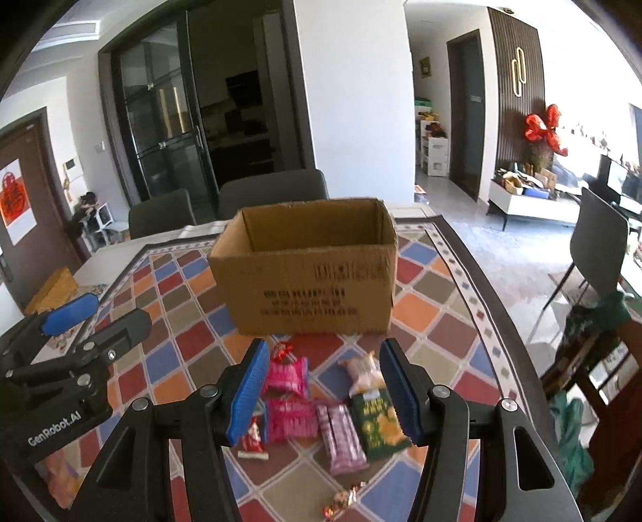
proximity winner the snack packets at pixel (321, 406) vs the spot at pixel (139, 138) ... the snack packets at pixel (321, 406)
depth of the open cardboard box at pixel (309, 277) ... 11.3 in
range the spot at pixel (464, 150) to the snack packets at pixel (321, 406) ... 144.3 in
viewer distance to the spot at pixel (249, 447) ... 8.8 in
